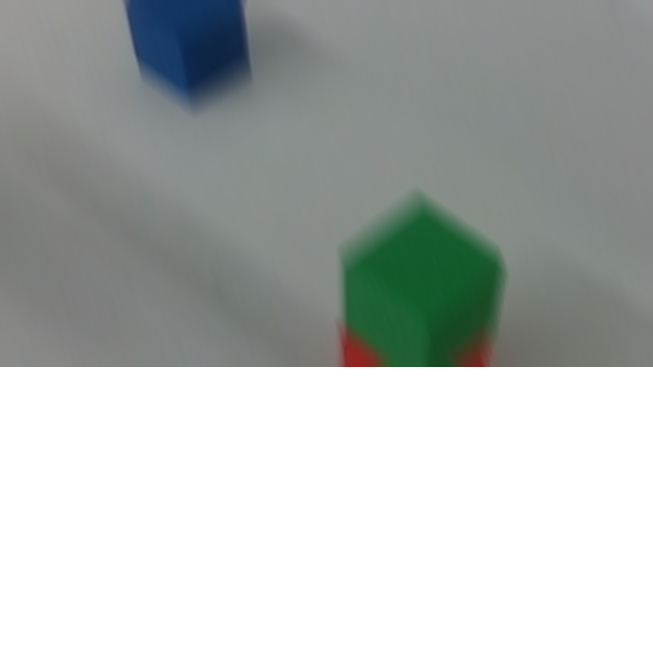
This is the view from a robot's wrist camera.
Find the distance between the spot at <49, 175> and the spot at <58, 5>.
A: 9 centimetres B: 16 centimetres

B

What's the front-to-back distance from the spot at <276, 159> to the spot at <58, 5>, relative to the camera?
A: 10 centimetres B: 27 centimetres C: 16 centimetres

A

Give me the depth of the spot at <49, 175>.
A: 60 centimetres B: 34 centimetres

A

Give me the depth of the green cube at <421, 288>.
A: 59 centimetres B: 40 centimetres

B

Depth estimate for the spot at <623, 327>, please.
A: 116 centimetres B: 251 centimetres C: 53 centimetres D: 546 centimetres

C

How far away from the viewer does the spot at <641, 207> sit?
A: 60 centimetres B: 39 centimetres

A

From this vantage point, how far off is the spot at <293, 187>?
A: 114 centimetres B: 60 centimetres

B

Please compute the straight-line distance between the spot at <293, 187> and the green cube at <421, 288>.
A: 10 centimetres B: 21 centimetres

B

